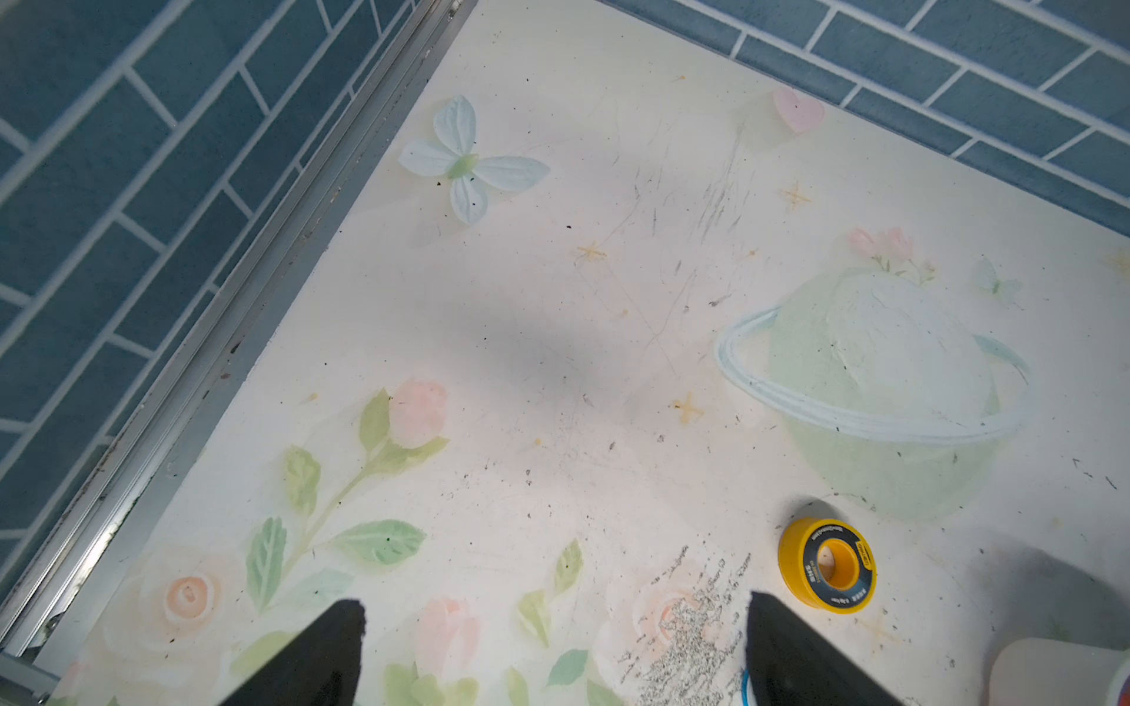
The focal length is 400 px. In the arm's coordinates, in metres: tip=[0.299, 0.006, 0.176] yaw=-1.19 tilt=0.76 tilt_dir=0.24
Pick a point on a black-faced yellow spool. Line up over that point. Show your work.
Black-faced yellow spool: at (833, 584)
Going straight down, the gripper lands at: (516, 539)
Offset right in the picture ≈ 0.209 m
Offset up in the picture ≈ -0.028 m
Picture right, in the arm's axes = (cos(yaw), sin(yaw)) = (cos(-1.19), sin(-1.19)) = (0.372, -0.928)
Picture up, in the arm's axes = (-sin(yaw), cos(yaw)) = (0.928, 0.372)
Move = offset right × picture right + offset up × picture up = 0.209 × (0.372, -0.928) + (-0.028) × (0.928, 0.372) = (0.052, -0.204) m
New position = tip + move = (0.299, 0.006) + (0.052, -0.204) = (0.351, -0.198) m
Distance to move = √(0.052² + (-0.204)²) = 0.211 m
Already lined up (within 0.02 m)? 0.211 ≥ 0.02, so no
